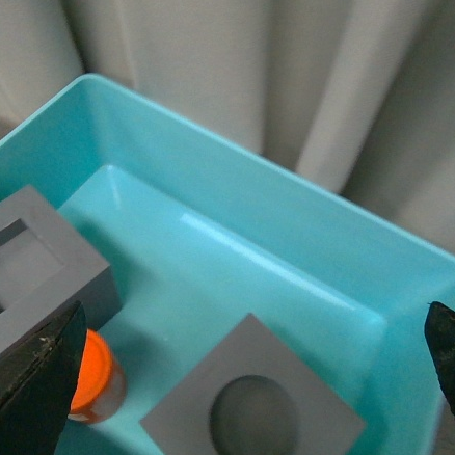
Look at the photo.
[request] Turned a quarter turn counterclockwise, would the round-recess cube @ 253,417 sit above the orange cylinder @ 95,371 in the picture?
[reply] Yes.
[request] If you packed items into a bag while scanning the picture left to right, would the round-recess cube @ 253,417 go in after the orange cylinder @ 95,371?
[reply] Yes.
